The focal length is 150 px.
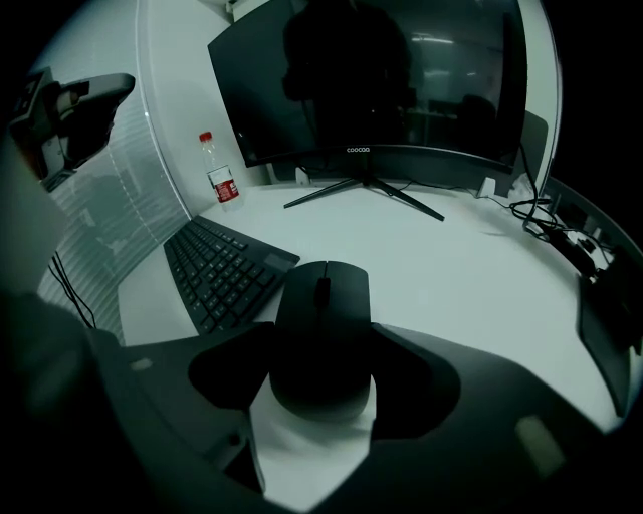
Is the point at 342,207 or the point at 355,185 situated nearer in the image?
the point at 342,207

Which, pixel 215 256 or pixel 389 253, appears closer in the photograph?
pixel 389 253

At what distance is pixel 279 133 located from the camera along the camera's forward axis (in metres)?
0.272

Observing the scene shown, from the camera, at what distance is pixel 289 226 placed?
0.269 m

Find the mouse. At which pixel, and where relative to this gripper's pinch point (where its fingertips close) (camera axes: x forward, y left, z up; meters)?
(323,322), offset (-0.016, -0.008, 0.009)

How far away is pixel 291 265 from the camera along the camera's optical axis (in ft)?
0.570

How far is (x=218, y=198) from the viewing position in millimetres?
352

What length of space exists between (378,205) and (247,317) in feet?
0.940

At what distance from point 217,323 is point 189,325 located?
6.3 centimetres

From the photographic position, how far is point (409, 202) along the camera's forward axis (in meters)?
0.260

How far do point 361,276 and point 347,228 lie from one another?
14.1 cm

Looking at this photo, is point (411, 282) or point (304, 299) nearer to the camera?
point (304, 299)

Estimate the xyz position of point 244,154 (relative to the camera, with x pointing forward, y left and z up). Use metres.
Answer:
(0.338, 0.206, 0.265)

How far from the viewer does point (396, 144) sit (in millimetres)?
216

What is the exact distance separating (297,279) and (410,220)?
0.220m

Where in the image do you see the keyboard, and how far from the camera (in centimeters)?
(217,269), 18.6 centimeters

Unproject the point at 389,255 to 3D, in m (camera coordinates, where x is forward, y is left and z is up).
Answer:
(0.183, -0.085, -0.003)

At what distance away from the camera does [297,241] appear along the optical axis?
23.1 cm

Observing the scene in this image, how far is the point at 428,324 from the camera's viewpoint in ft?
0.372
